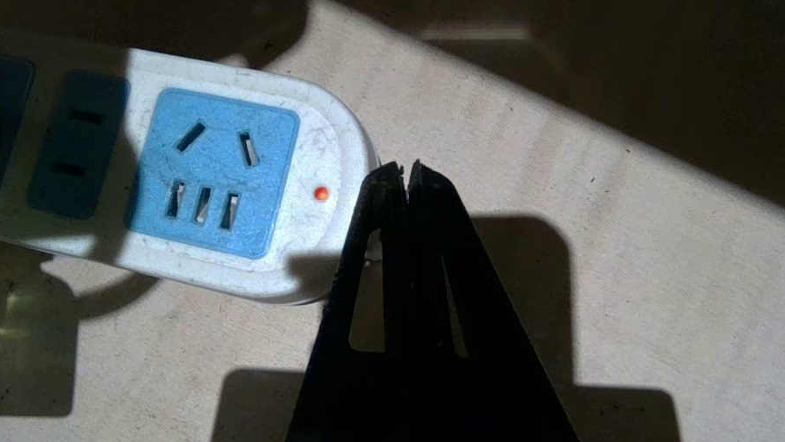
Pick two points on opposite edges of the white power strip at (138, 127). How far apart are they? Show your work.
Actual size ≈ 5.0 cm
Edges: (111, 264), (154, 52)
Size in pixels = √((154 − 111)² + (264 − 52)²) = 216 px
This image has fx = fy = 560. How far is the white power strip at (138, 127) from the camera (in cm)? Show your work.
Distance from the camera = focal length × actual size / size in pixels = 560 × 5.0 / 216 = 13.0 cm
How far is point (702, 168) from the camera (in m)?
0.146
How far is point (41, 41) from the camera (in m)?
0.133
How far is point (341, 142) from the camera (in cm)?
12.6
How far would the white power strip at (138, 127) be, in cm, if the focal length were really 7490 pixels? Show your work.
Distance from the camera = focal length × actual size / size in pixels = 7490 × 5.0 / 216 = 173.4 cm
